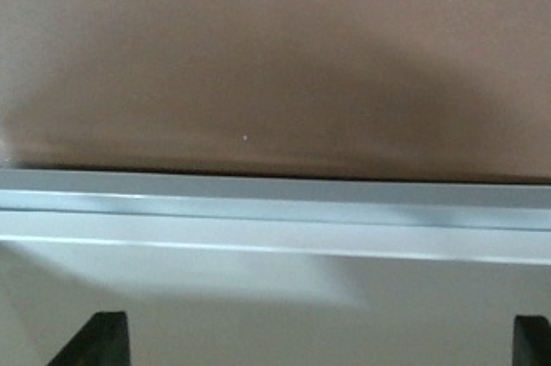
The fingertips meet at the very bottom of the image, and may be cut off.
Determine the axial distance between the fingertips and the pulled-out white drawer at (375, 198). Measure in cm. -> Approx. 3.2 cm.
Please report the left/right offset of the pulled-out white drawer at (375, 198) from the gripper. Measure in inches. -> 0.5 in to the right.
